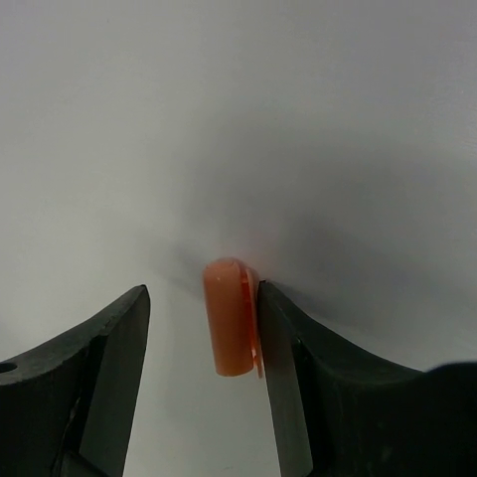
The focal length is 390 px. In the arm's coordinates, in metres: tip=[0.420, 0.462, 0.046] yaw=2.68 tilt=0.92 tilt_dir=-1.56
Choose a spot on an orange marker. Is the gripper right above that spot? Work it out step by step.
Orange marker: at (230, 280)
Going straight down, the gripper lands at: (203, 292)
Gap right in the picture ≈ 0.013 m
Gap up in the picture ≈ 0.007 m
Picture right, in the arm's axes = (cos(yaw), sin(yaw)) = (cos(2.68), sin(2.68)) = (-0.895, 0.445)
Picture up, in the arm's axes = (-sin(yaw), cos(yaw)) = (-0.445, -0.895)
Move = gap right × picture right + gap up × picture up = 0.013 × (-0.895, 0.445) + 0.007 × (-0.445, -0.895) = (-0.015, 0.000) m
New position = tip + move = (0.420, 0.462) + (-0.015, 0.000) = (0.405, 0.462) m
Distance to move = √((-0.015)² + 0.000²) = 0.015 m
Lined up (within 0.02 m)? 0.015 < 0.02, so yes
